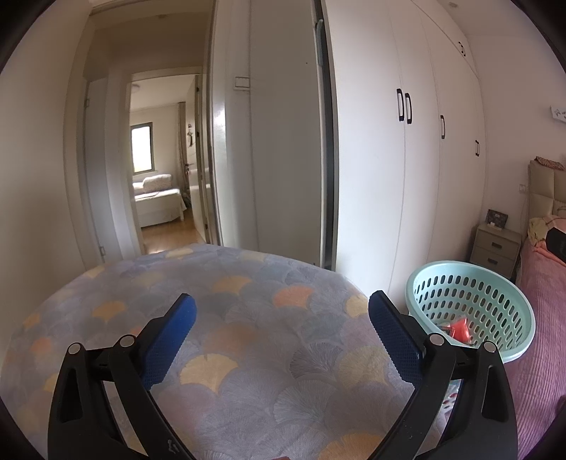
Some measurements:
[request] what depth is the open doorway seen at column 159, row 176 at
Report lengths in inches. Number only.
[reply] 146.1
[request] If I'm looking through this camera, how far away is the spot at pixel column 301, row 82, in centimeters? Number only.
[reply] 51.7
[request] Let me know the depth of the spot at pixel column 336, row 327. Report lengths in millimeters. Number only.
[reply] 212
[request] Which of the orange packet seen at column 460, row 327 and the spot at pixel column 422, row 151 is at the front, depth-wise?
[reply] orange packet seen at column 460, row 327
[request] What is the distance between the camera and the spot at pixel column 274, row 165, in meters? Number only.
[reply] 0.788
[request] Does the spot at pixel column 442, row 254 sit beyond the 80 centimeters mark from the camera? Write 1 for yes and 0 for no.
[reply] 1
